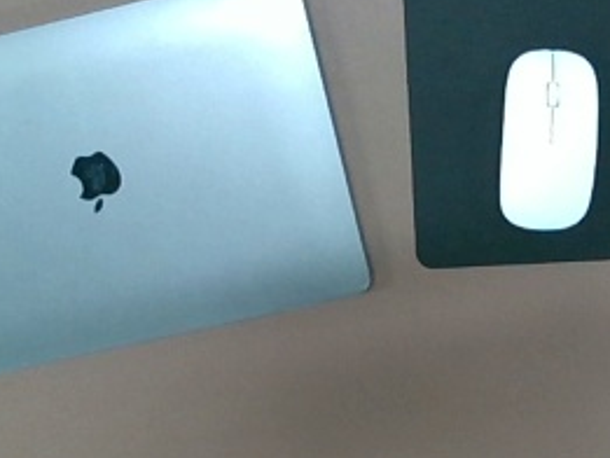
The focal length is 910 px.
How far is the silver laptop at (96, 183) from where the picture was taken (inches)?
The depth is 22.5 inches.
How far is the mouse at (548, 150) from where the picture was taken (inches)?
The depth is 22.4 inches.
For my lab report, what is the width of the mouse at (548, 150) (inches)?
The mouse at (548, 150): about 2.4 inches.
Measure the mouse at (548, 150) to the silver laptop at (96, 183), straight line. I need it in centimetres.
Around 28.5 centimetres, point to point.
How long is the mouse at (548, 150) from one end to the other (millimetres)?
I'd say 114 millimetres.
